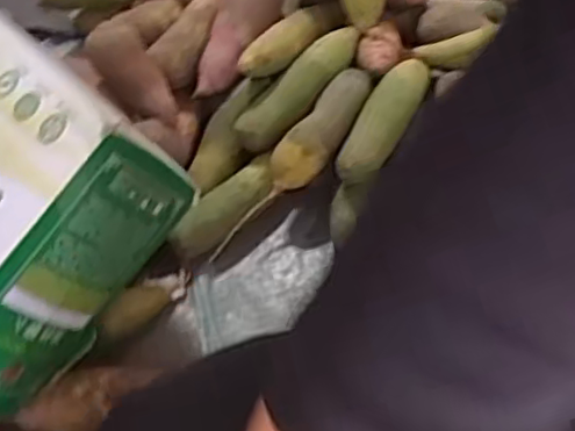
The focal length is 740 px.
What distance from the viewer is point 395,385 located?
0.175 meters

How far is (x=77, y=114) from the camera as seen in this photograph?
0.629m

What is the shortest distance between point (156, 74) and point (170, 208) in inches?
10.70

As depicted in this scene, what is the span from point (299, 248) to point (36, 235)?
0.350m

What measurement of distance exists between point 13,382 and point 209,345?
22.0cm

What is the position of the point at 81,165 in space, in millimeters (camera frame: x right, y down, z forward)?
(-163, -41, 593)

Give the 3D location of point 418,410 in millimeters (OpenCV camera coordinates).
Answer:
(30, 44, 173)

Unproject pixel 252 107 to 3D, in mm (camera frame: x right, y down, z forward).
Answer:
(-42, -132, 895)

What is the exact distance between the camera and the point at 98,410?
707mm

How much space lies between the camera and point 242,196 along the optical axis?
0.864 meters

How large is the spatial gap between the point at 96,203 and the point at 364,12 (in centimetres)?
46.9

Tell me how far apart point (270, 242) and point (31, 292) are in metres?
0.322

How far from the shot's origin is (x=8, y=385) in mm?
650

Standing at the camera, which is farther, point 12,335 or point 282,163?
point 282,163

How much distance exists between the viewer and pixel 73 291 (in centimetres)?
65.5

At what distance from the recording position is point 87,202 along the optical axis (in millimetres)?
619

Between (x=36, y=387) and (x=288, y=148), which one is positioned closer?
(x=36, y=387)

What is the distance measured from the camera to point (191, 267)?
86.0 centimetres

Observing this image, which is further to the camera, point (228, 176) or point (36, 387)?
point (228, 176)

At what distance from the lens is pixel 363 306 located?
0.192 m

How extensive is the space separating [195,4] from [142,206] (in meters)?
0.388
